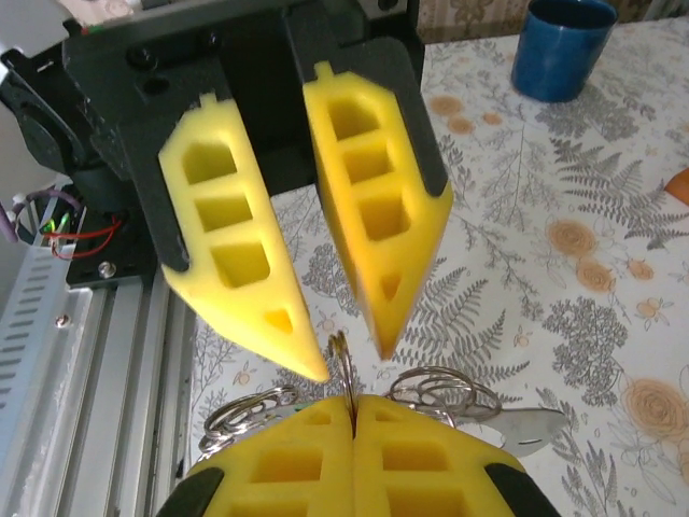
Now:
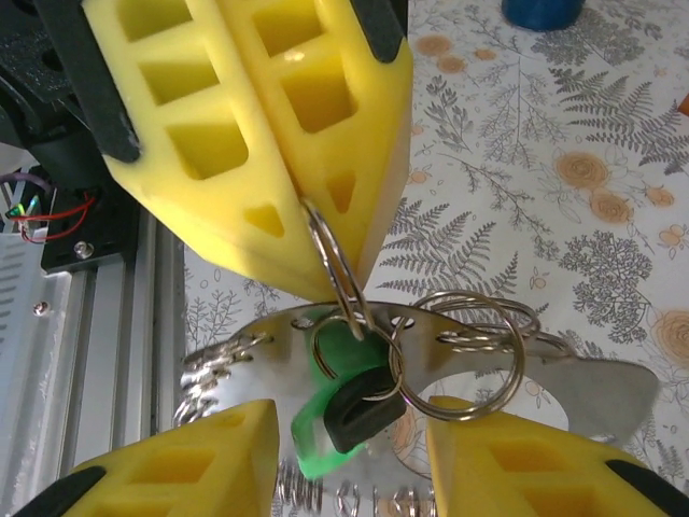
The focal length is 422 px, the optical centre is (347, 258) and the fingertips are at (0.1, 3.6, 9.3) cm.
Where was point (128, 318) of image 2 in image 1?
[141, 336]
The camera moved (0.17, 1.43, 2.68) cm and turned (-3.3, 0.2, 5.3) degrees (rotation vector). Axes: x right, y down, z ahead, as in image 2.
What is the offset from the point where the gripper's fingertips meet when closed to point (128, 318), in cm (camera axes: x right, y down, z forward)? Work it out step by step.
Same point in image 1: (141, 336)
Lens distortion: small
With the camera's turn undone = (141, 336) rotated by (3.3, -0.2, -5.3) degrees = (148, 330)
Parallax in x = 148 − 128 = 20 px
Pixels from centre = 148 − 347 = -199 px
Depth = (focal length × move right − pixels from centre × move ahead) / parallax = (422 × 0.17 − (-199) × 2.68) / 20 = (71.74 − (-533.32)) / 20 = 605.06 / 20 = 30.3 cm
Right of the camera = (x − centre x) × depth / focal length = (128 − 347) × 30.3 / 422 = -15.7 cm
Down from the camera = (y − centre y) × depth / focal length = (318 − 258) × 30.3 / 422 = 4.3 cm
Offset = (right, down, depth) − fingertips = (-15.7, 4.3, 30.3) − (0.1, 3.6, 9.3) = (-15.8, 0.7, 21.0) cm
Between the fingers? no
